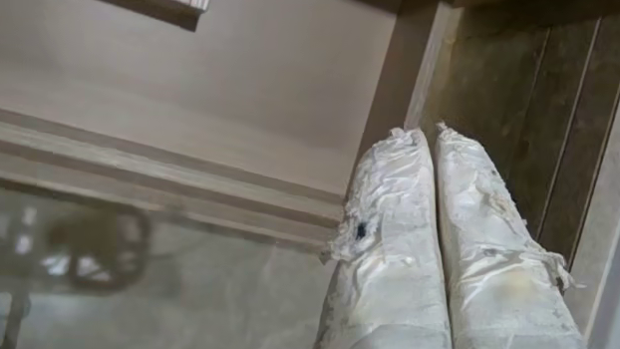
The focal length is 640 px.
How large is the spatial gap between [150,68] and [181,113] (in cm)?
6.0

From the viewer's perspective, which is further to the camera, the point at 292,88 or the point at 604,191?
the point at 292,88

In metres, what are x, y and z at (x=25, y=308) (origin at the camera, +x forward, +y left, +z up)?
(0.952, 0.402, -0.191)

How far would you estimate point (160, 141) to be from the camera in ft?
2.486

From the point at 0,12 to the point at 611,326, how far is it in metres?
0.664

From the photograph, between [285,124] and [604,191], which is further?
[285,124]

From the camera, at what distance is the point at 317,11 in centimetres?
80.1

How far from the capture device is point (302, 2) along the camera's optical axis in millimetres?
795

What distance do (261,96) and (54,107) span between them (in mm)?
228

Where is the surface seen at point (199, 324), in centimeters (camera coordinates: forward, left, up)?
(103.9, 17.2, -23.9)

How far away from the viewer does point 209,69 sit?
2.515 ft

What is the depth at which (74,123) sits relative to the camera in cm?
72.5

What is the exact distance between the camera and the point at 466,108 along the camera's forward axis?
81.1 cm

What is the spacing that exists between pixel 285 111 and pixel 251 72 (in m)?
0.062

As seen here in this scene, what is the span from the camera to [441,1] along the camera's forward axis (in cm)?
74.1

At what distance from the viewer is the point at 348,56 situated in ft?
2.691

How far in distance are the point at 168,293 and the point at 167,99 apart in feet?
1.244

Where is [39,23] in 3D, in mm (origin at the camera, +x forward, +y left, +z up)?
(700, 279, 157)

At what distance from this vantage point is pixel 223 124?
77.9 cm

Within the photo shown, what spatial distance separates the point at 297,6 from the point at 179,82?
0.559 feet
